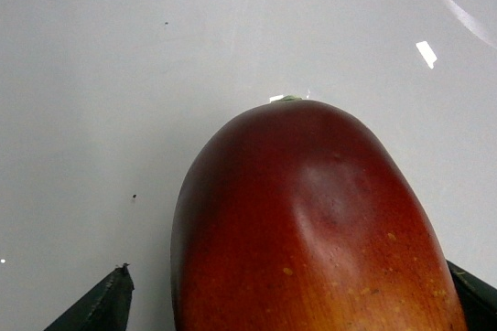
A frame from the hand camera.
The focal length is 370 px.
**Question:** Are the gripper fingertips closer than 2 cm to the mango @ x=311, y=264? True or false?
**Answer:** false

